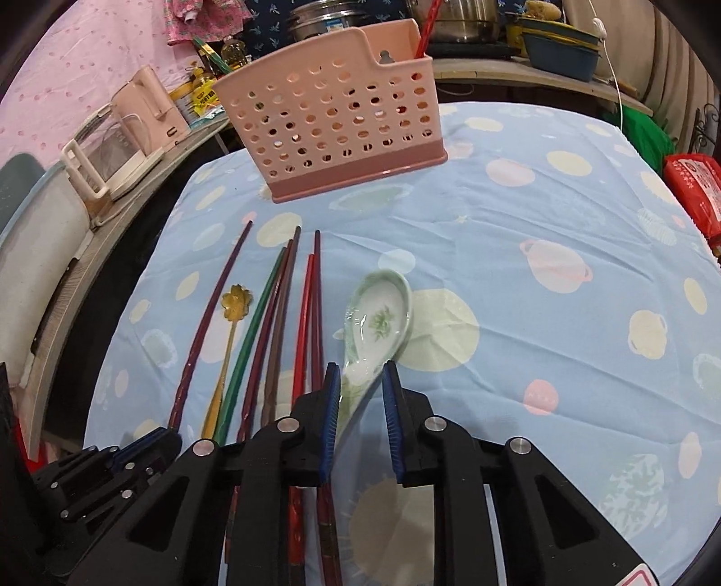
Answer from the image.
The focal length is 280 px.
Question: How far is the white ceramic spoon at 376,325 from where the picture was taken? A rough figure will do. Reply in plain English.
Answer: It's about 154 mm away.

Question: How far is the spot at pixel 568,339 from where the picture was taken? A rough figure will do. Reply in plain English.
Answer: It's about 122 mm away.

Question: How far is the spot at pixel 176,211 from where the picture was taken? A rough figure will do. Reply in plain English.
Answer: It's about 374 mm away.

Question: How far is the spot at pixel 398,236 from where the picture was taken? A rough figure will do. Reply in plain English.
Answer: It's about 195 mm away.

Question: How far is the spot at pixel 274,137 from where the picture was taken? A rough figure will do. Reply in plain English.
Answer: It's about 211 mm away.

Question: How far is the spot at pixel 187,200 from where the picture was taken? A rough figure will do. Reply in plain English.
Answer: It's about 380 mm away.

